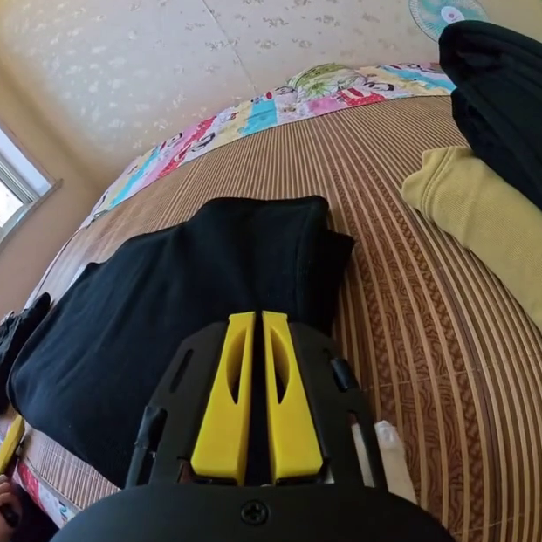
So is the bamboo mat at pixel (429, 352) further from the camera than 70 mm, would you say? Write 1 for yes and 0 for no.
1

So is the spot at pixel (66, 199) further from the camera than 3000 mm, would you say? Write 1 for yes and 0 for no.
0

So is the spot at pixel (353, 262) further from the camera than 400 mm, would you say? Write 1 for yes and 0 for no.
0

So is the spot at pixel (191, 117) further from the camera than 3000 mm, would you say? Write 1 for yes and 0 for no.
0

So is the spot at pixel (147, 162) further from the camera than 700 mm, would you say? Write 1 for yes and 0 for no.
1

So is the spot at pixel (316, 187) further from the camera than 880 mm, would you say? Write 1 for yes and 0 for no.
0

